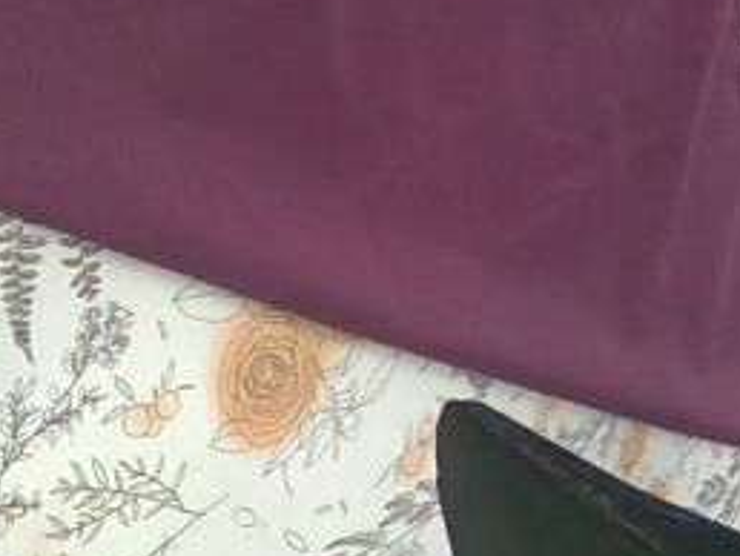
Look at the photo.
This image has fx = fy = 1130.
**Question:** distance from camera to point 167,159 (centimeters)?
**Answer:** 28.8

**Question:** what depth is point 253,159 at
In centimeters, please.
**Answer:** 30.9

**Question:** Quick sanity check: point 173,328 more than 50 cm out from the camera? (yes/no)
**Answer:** No

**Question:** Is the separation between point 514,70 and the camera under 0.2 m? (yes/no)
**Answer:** No

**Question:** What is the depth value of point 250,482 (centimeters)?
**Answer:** 33.3

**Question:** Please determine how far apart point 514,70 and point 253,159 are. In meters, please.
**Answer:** 0.118

